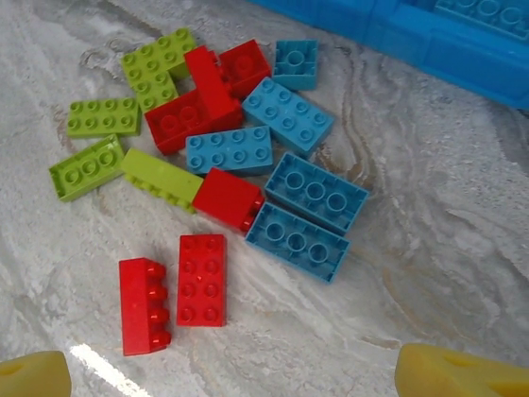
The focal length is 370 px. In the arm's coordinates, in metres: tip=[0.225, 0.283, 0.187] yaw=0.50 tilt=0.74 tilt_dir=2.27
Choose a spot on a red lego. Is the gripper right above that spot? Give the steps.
Red lego: pixel (202, 258)
Going straight down, the gripper lands at: (275, 343)
Offset right in the image ≈ -0.047 m
Offset up in the image ≈ 0.059 m
Image right, in the arm's axes = (cos(yaw), sin(yaw)) = (cos(0.50), sin(0.50)) = (0.878, 0.479)
Image up, in the arm's axes = (-sin(yaw), cos(yaw)) = (-0.479, 0.878)
Move = offset right × image right + offset up × image up = -0.047 × (0.878, 0.479) + 0.059 × (-0.479, 0.878) = (-0.070, 0.029) m
Target = tip + move = (0.225, 0.283) + (-0.070, 0.029) = (0.155, 0.312) m
Distance to move = √((-0.070)² + 0.029²) = 0.076 m
Lined up (within 0.02 m)? 0.076 ≥ 0.02, so no
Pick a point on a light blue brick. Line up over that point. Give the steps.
Light blue brick: pixel (298, 125)
Going straight down, the gripper lands at: (275, 343)
Offset right in the image ≈ 0.027 m
Offset up in the image ≈ 0.153 m
Image right, in the arm's axes = (cos(yaw), sin(yaw)) = (cos(0.50), sin(0.50)) = (0.878, 0.479)
Image up, in the arm's axes = (-sin(yaw), cos(yaw)) = (-0.479, 0.878)
Move = offset right × image right + offset up × image up = 0.027 × (0.878, 0.479) + 0.153 × (-0.479, 0.878) = (-0.050, 0.147) m
Target = tip + move = (0.225, 0.283) + (-0.050, 0.147) = (0.175, 0.430) m
Distance to move = √((-0.050)² + 0.147²) = 0.155 m
Lined up to begin with (within 0.02 m)? 0.155 ≥ 0.02, so no
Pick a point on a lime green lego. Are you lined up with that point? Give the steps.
Lime green lego: pixel (93, 167)
Going straight down, the gripper lands at: (275, 343)
Offset right in the image ≈ -0.142 m
Offset up in the image ≈ 0.141 m
Image right, in the arm's axes = (cos(yaw), sin(yaw)) = (cos(0.50), sin(0.50)) = (0.878, 0.479)
Image up, in the arm's axes = (-sin(yaw), cos(yaw)) = (-0.479, 0.878)
Move = offset right × image right + offset up × image up = -0.142 × (0.878, 0.479) + 0.141 × (-0.479, 0.878) = (-0.192, 0.056) m
Target = tip + move = (0.225, 0.283) + (-0.192, 0.056) = (0.033, 0.339) m
Distance to move = √((-0.192)² + 0.056²) = 0.200 m
Lined up (within 0.02 m)? 0.200 ≥ 0.02, so no
